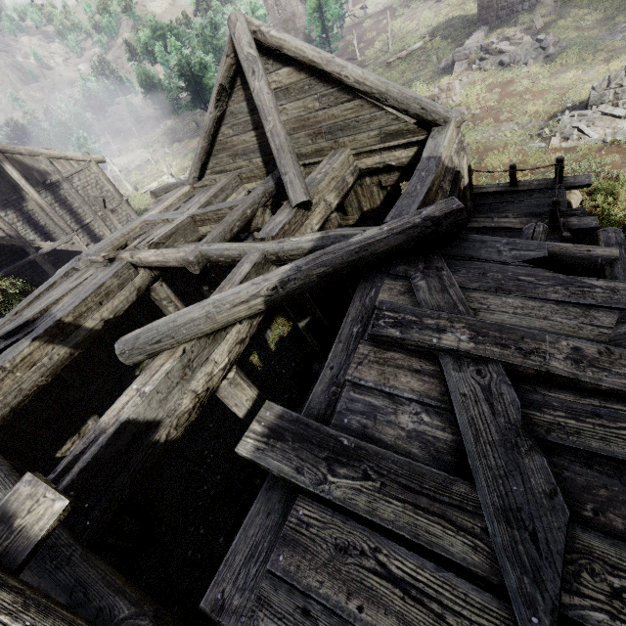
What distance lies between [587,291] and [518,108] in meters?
19.1

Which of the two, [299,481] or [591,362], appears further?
[591,362]

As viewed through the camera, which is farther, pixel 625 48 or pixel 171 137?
pixel 171 137

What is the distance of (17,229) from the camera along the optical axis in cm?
1908

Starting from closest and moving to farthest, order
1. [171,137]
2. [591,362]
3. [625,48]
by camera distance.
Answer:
[591,362], [625,48], [171,137]

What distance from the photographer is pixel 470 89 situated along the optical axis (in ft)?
61.1

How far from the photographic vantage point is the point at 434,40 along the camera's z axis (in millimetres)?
31641

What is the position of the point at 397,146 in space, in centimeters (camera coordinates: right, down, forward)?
(209, -411, 772)

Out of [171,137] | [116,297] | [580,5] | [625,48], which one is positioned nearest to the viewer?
[116,297]

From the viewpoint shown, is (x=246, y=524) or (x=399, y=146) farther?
(x=399, y=146)

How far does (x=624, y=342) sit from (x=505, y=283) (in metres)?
1.10

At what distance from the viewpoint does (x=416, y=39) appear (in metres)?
33.5

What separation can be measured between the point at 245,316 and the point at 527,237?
3.77m

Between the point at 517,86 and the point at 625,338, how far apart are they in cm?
2191

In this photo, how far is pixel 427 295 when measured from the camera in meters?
3.40

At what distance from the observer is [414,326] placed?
10.2ft

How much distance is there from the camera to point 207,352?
4.52m

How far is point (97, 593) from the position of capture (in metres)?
2.28

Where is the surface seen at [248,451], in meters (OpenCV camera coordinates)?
(-0.51, 1.10, 2.48)

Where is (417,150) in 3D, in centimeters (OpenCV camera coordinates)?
(253, -395, 760)

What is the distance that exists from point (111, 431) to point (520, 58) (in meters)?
26.9

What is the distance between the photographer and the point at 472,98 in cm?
1838

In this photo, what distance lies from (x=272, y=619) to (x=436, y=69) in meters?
32.2
